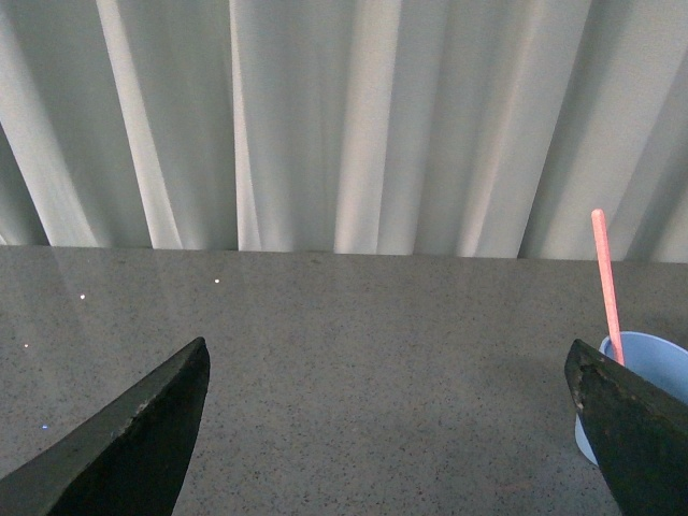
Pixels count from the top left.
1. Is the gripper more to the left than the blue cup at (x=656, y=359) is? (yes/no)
Yes.
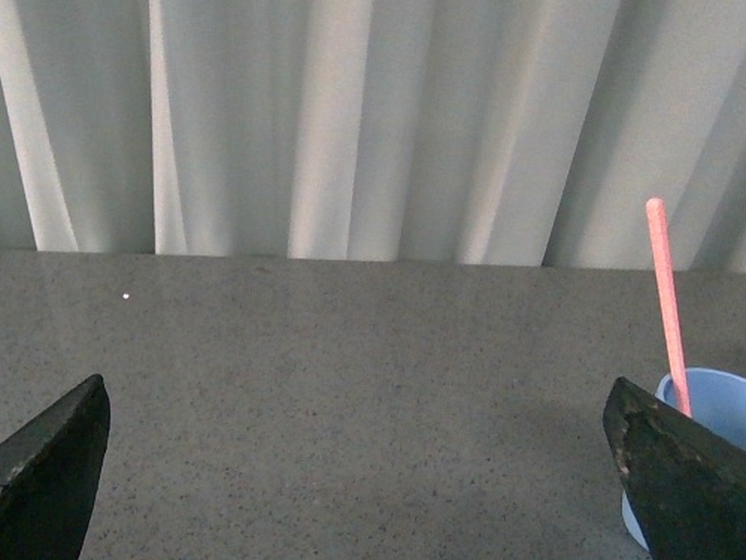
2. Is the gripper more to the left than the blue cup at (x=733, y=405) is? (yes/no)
Yes.
